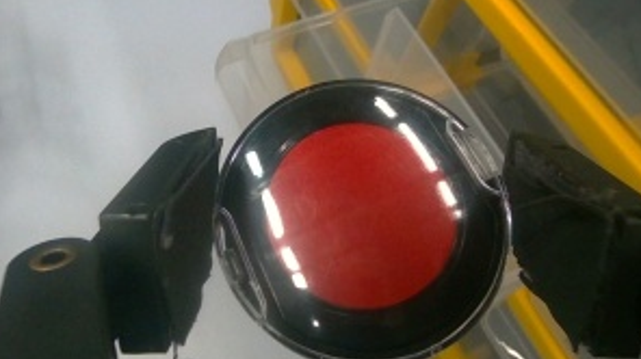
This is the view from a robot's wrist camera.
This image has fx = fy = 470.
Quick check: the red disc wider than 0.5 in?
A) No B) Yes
B) Yes
